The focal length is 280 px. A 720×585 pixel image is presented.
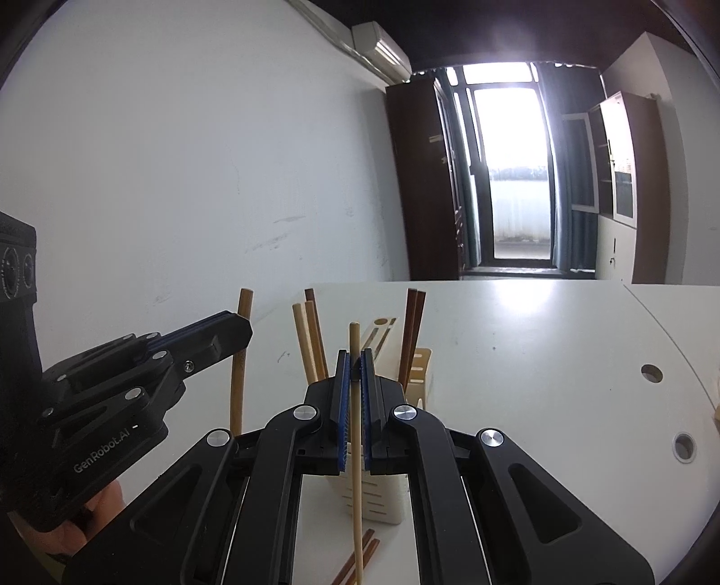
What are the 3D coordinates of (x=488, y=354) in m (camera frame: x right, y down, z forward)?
(0.227, 0.107, 0.450)

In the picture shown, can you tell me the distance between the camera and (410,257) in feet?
7.28

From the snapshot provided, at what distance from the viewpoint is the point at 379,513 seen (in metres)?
0.20

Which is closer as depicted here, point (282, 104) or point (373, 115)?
point (282, 104)

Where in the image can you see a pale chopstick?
[357,450]

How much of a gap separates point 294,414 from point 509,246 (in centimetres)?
321.3

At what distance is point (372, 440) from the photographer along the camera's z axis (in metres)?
0.07

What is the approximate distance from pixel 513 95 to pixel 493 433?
3288 mm

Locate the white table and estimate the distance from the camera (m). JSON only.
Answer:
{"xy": [517, 360], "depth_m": 0.412}

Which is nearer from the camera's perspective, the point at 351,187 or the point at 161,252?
the point at 161,252

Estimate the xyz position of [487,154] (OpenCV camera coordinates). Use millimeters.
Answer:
(1348, -1497, 2470)

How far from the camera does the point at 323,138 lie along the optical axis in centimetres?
114.5

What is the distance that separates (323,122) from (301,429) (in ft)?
4.55

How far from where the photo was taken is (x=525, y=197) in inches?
96.44

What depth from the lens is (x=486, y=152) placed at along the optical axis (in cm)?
246.8

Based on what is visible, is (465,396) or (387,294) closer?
(465,396)

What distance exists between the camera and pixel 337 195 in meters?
1.28

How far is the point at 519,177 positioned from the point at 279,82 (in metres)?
2.57

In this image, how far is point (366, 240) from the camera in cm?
156.3
